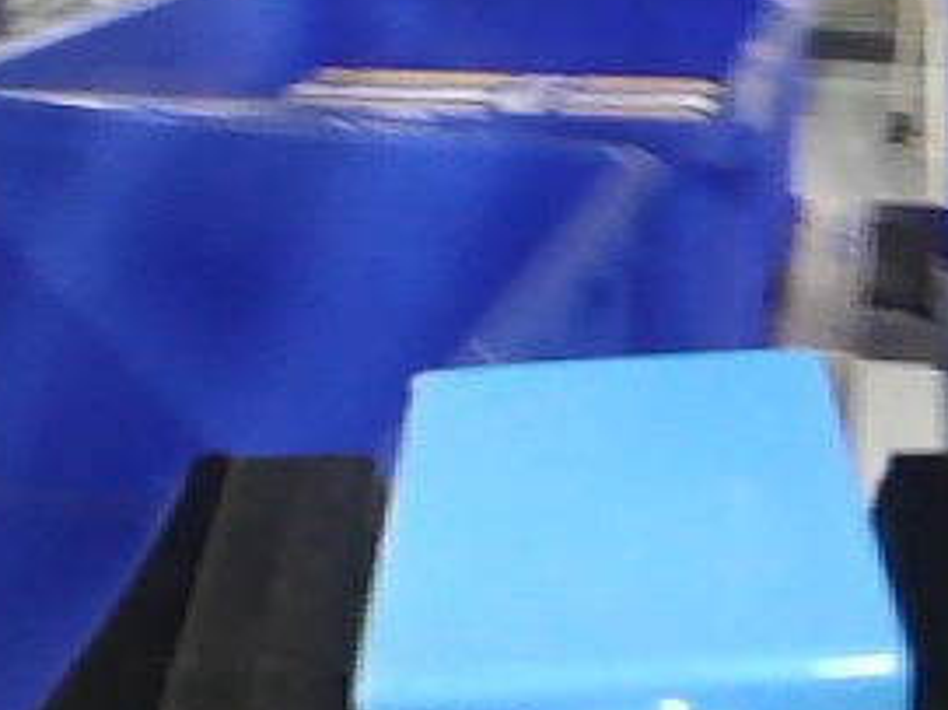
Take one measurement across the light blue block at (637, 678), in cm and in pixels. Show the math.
True size ≈ 2.9 cm
Edges: (355, 678), (904, 678)
Apparent size = 904 − 355 = 549 px
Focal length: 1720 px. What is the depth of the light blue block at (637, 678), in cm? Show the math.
Depth = focal length × true size / apparent size = 1720 × 2.9 / 549 = 9.1 cm
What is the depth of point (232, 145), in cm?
61.7
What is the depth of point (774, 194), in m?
0.78
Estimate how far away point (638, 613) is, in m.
0.09
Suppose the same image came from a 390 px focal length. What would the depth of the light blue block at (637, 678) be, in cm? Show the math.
Depth = focal length × true size / apparent size = 390 × 2.9 / 549 = 2.1 cm
